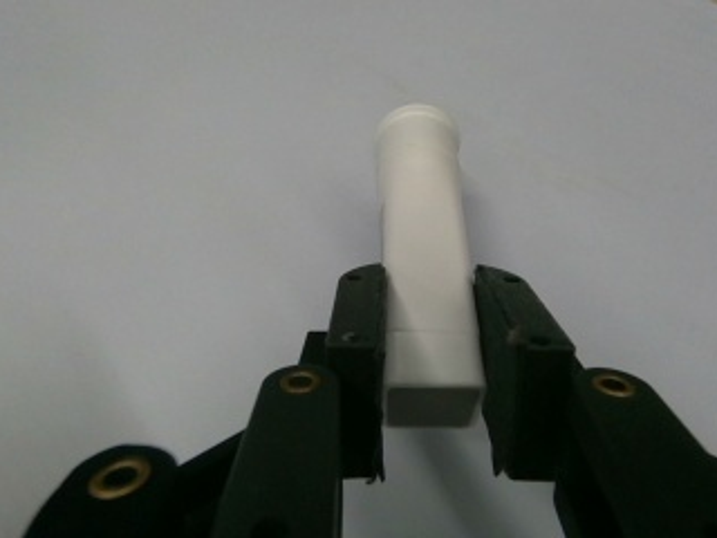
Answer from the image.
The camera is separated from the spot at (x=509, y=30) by 8.5 inches.
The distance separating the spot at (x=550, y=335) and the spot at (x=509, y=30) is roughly 7.6 inches.
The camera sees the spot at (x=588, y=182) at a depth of 6.5 inches.
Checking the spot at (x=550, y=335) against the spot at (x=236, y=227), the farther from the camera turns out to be the spot at (x=236, y=227).
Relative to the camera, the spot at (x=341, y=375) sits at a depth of 2.8 inches.
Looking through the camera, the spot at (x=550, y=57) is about 8.1 inches away.
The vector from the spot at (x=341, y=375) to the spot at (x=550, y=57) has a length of 7.5 inches.
